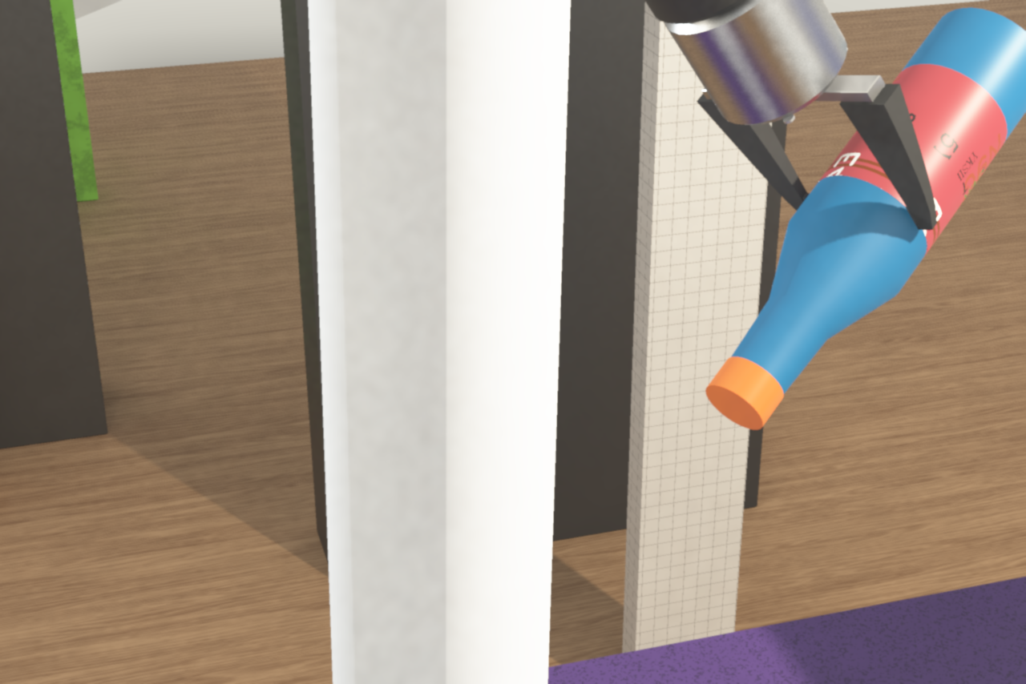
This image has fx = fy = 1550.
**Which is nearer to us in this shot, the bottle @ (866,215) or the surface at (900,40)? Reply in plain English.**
Between the surface at (900,40) and the bottle @ (866,215), the nearer to the camera turns out to be the bottle @ (866,215).

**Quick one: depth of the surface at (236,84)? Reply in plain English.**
The surface at (236,84) lies at roughly 15.4 ft from the camera.

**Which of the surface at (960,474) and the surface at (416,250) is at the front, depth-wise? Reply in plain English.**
Comparing how far the surface at (960,474) and the surface at (416,250) are from the camera, the nearer is the surface at (416,250).

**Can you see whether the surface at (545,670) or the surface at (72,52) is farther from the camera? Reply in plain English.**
Of the surface at (545,670) and the surface at (72,52), the one sitting further away is the surface at (72,52).

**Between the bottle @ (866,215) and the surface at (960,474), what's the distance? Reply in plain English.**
A straight line from the bottle @ (866,215) to the surface at (960,474) would be 6.7 ft long.

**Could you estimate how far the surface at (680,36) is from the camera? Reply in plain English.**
From the look of it, the surface at (680,36) is 2.1 ft from the camera.

